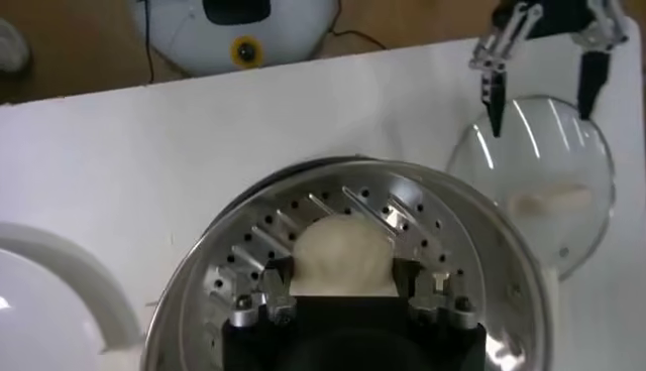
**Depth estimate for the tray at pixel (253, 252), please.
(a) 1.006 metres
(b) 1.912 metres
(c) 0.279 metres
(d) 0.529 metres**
c

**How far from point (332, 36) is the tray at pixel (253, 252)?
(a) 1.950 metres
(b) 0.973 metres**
b

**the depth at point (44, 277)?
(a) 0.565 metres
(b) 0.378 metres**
b

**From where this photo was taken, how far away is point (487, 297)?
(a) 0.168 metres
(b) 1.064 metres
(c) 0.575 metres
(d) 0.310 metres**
d

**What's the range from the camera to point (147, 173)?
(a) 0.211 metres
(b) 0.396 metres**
b

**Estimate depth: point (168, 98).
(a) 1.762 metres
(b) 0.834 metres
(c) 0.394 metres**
c

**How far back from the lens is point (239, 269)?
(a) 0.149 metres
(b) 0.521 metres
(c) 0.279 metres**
c

